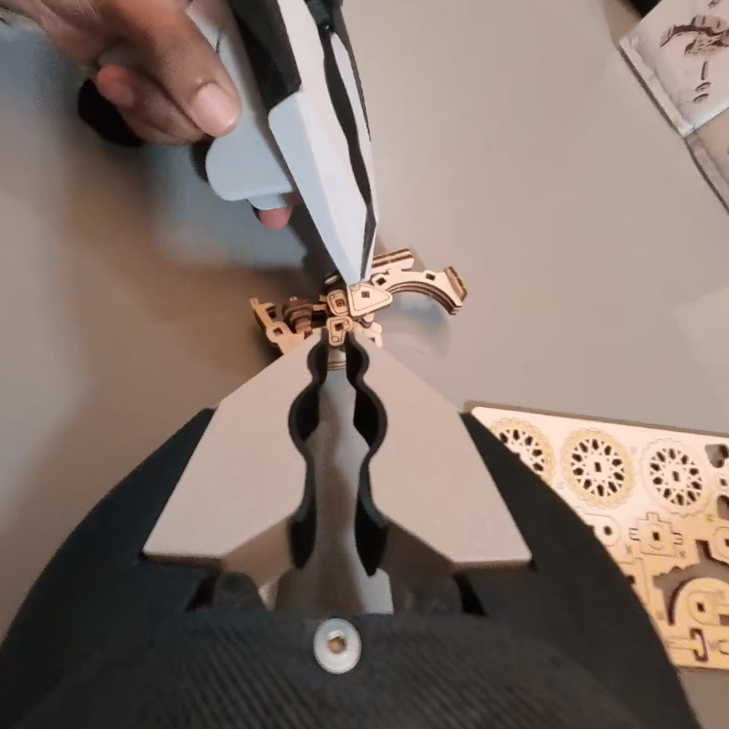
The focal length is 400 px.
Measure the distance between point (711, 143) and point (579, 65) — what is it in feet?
0.316

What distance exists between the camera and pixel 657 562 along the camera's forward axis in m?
0.170

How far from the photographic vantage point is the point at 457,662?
4.9 cm

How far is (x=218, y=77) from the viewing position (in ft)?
0.452

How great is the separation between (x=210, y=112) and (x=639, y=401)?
22.1cm

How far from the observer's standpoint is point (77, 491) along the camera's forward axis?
0.461 ft

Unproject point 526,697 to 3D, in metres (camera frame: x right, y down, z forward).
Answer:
(0.018, 0.038, 0.047)

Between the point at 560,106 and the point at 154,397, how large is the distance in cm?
29.2

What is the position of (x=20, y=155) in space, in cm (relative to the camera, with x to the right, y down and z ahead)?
(-16.7, -10.1, 18.3)

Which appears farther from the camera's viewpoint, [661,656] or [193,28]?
[193,28]

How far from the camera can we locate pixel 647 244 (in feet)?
0.769

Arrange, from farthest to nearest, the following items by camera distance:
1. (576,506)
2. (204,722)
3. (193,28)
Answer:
(576,506), (193,28), (204,722)

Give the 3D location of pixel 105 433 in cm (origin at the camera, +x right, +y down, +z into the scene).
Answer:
(-10.2, 2.7, 14.9)

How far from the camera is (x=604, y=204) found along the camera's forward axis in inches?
9.43

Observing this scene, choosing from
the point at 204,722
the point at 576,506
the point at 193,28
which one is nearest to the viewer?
the point at 204,722

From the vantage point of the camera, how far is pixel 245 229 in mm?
192

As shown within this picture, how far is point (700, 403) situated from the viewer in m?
0.203

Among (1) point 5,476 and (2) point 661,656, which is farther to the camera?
(1) point 5,476

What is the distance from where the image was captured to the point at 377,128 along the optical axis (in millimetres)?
230

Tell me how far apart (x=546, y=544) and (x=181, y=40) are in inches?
7.11

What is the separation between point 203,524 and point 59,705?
0.091 ft

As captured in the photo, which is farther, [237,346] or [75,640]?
[237,346]

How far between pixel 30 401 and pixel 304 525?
0.471 ft
